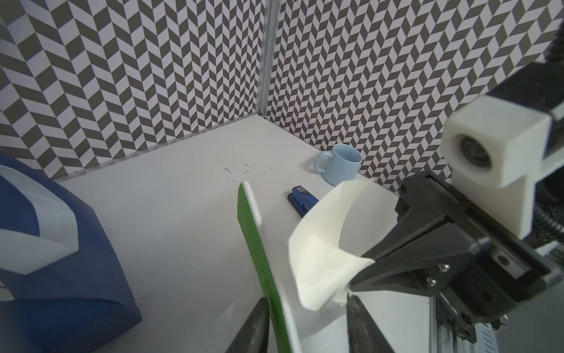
From the current fingertip position, the green bag at (253, 244) is reached by moving 0.9 inches to the left, 0.7 inches up and 0.6 inches forward.
